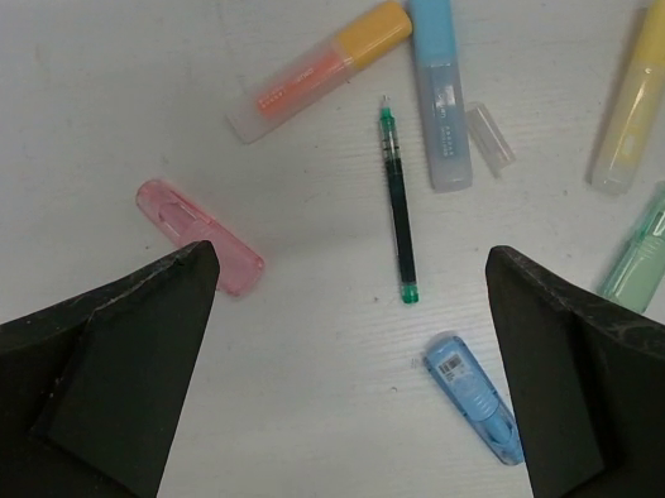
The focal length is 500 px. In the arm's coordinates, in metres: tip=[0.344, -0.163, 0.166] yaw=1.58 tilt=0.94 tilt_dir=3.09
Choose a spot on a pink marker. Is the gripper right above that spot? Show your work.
Pink marker: at (183, 223)
Spot straight below the gripper: (341, 240)
Gap right in the picture ~ -0.090 m
Gap up in the picture ~ 0.010 m
Picture right, in the arm's axes = (cos(yaw), sin(yaw)) = (cos(1.58), sin(1.58)) = (-0.009, 1.000)
Picture up, in the arm's axes = (-sin(yaw), cos(yaw)) = (-1.000, -0.009)
Move = gap right * picture right + gap up * picture up = -0.090 * (-0.009, 1.000) + 0.010 * (-1.000, -0.009) = (-0.009, -0.090) m
Target = tip + move = (0.344, -0.163) + (-0.009, -0.090) = (0.335, -0.253) m
Distance to move = sqrt((-0.009)**2 + (-0.090)**2) = 0.090 m
Lined up (within 0.02 m)? 0.090 >= 0.02, so no
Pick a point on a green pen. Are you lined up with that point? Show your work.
Green pen: at (631, 283)
Spot straight below the gripper: (341, 240)
Gap right in the picture ~ 0.171 m
Gap up in the picture ~ -0.026 m
Picture right, in the arm's axes = (cos(yaw), sin(yaw)) = (cos(1.58), sin(1.58)) = (-0.009, 1.000)
Picture up, in the arm's axes = (-sin(yaw), cos(yaw)) = (-1.000, -0.009)
Move = gap right * picture right + gap up * picture up = 0.171 * (-0.009, 1.000) + (-0.026) * (-1.000, -0.009) = (0.024, 0.171) m
Target = tip + move = (0.344, -0.163) + (0.024, 0.171) = (0.368, 0.008) m
Distance to move = sqrt(0.024**2 + 0.171**2) = 0.173 m
Lined up (within 0.02 m)? 0.173 >= 0.02, so no
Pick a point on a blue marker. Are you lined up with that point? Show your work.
Blue marker: at (450, 364)
Spot straight below the gripper: (341, 240)
Gap right in the picture ~ 0.063 m
Gap up in the picture ~ -0.072 m
Picture right, in the arm's axes = (cos(yaw), sin(yaw)) = (cos(1.58), sin(1.58)) = (-0.009, 1.000)
Picture up, in the arm's axes = (-sin(yaw), cos(yaw)) = (-1.000, -0.009)
Move = gap right * picture right + gap up * picture up = 0.063 * (-0.009, 1.000) + (-0.072) * (-1.000, -0.009) = (0.071, 0.064) m
Target = tip + move = (0.344, -0.163) + (0.071, 0.064) = (0.415, -0.099) m
Distance to move = sqrt(0.071**2 + 0.064**2) = 0.096 m
Lined up (within 0.02 m)? 0.096 >= 0.02, so no
